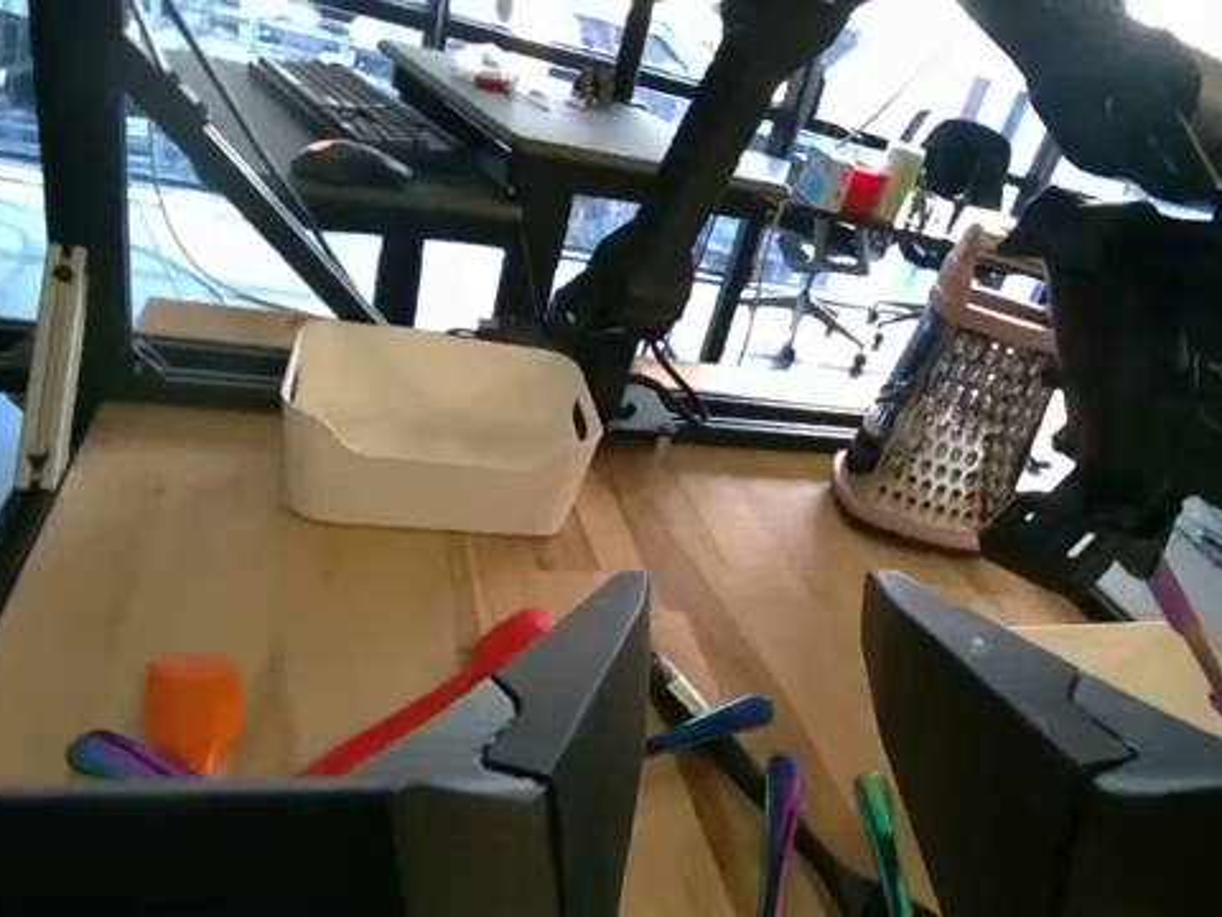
The white bin lies at roughly 626 millimetres from the camera.
To fit around the white bin, the fingers should spread 189 millimetres.
